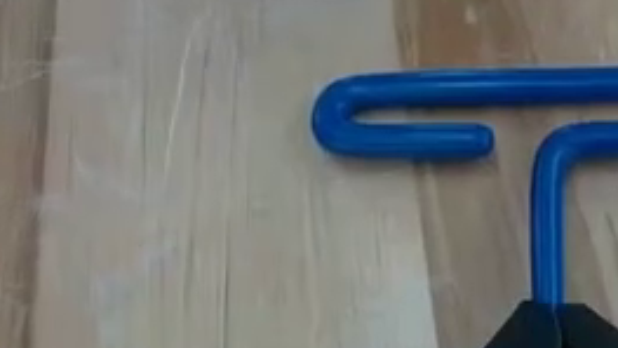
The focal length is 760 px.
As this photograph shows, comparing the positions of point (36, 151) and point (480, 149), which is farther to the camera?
point (36, 151)

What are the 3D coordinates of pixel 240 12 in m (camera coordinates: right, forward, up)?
(-0.013, 0.160, 0.032)

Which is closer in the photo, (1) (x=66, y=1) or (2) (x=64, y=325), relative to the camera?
(2) (x=64, y=325)

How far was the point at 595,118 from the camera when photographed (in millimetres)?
129

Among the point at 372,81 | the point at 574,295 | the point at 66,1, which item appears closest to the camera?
the point at 574,295

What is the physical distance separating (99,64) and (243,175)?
0.041 metres

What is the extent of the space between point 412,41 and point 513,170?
0.110 ft

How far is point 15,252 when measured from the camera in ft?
0.493

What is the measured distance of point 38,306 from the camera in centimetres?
14.4

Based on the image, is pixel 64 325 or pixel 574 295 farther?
pixel 64 325

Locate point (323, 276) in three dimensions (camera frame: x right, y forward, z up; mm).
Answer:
(3, 131, -17)

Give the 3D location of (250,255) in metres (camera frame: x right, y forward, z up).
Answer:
(-0.009, 0.137, -0.014)

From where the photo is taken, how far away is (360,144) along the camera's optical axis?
13.5cm

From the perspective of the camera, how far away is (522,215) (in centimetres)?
12.5

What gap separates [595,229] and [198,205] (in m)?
0.070

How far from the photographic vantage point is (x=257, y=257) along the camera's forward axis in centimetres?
13.6

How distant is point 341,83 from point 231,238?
0.111ft

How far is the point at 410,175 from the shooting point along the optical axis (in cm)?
13.4

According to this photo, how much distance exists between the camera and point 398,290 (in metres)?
0.126

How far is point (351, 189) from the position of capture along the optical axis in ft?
0.448

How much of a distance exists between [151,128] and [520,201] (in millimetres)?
71

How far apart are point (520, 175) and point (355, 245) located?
0.101 feet

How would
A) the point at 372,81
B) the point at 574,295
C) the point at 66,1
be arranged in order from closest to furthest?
the point at 574,295
the point at 372,81
the point at 66,1
